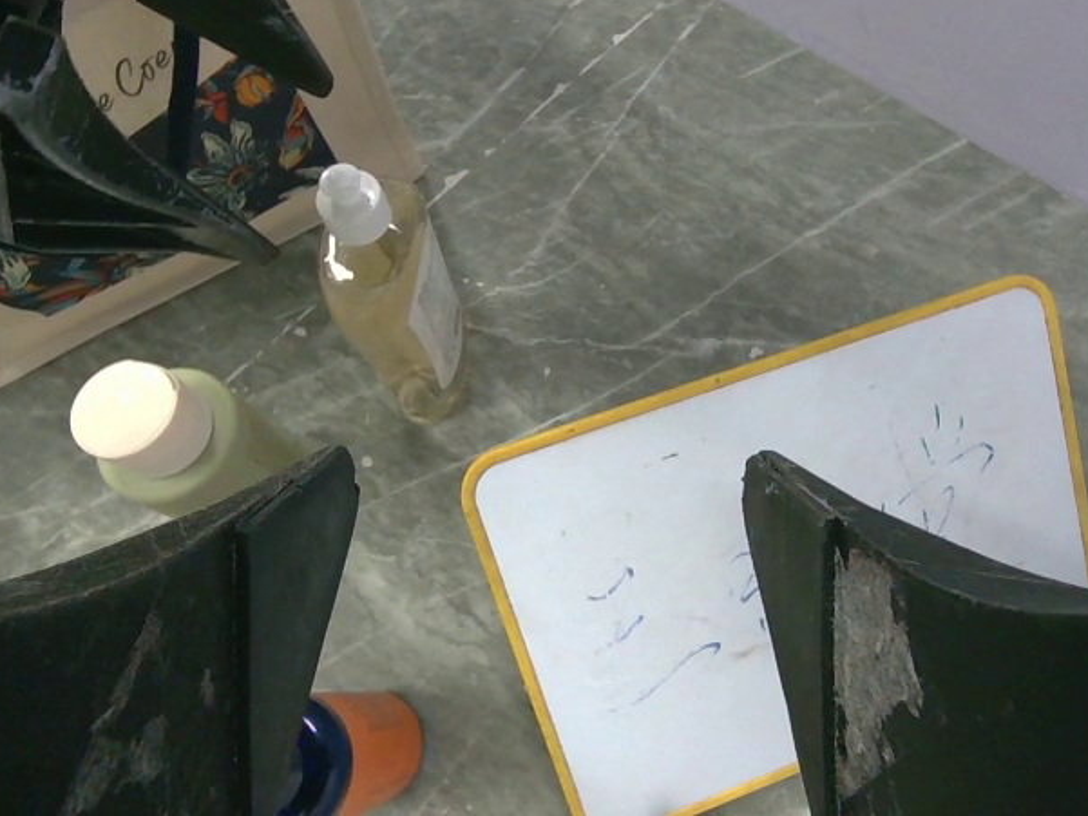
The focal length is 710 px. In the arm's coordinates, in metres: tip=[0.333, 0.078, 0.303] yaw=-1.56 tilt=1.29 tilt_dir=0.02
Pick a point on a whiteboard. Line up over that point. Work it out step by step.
Whiteboard: at (931, 409)
Going straight down, the gripper lands at: (588, 581)
Error right in the image ≈ 0.166 m
Error up in the image ≈ 0.078 m
Image right, in the arm's axes = (cos(yaw), sin(yaw)) = (cos(-1.56), sin(-1.56)) = (0.011, -1.000)
Image up, in the arm's axes = (-sin(yaw), cos(yaw)) = (1.000, 0.011)
Move = error right × image right + error up × image up = 0.166 × (0.011, -1.000) + 0.078 × (1.000, 0.011) = (0.080, -0.165) m
New position = tip + move = (0.333, 0.078) + (0.080, -0.165) = (0.413, -0.087) m
Distance to move = √(0.080² + (-0.165)²) = 0.183 m
Lined up already (within 0.02 m)? 0.183 ≥ 0.02, so no
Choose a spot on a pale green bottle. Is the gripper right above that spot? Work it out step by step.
Pale green bottle: at (174, 440)
Going straight down, the gripper lands at: (588, 581)
Error right in the image ≈ -0.184 m
Error up in the image ≈ 0.056 m
Image right, in the arm's axes = (cos(yaw), sin(yaw)) = (cos(-1.56), sin(-1.56)) = (0.011, -1.000)
Image up, in the arm's axes = (-sin(yaw), cos(yaw)) = (1.000, 0.011)
Move = error right × image right + error up × image up = -0.184 × (0.011, -1.000) + 0.056 × (1.000, 0.011) = (0.054, 0.185) m
New position = tip + move = (0.333, 0.078) + (0.054, 0.185) = (0.387, 0.263) m
Distance to move = √(0.054² + 0.185²) = 0.193 m
Lined up (within 0.02 m)? 0.193 ≥ 0.02, so no
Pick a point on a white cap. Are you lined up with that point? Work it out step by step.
White cap: at (138, 418)
Going straight down, the gripper lands at: (588, 581)
Error right in the image ≈ -0.196 m
Error up in the image ≈ 0.063 m
Image right, in the arm's axes = (cos(yaw), sin(yaw)) = (cos(-1.56), sin(-1.56)) = (0.011, -1.000)
Image up, in the arm's axes = (-sin(yaw), cos(yaw)) = (1.000, 0.011)
Move = error right × image right + error up × image up = -0.196 × (0.011, -1.000) + 0.063 × (1.000, 0.011) = (0.061, 0.197) m
New position = tip + move = (0.333, 0.078) + (0.061, 0.197) = (0.394, 0.275) m
Distance to move = √(0.061² + 0.197²) = 0.206 m
Lined up (within 0.02 m)? 0.206 ≥ 0.02, so no
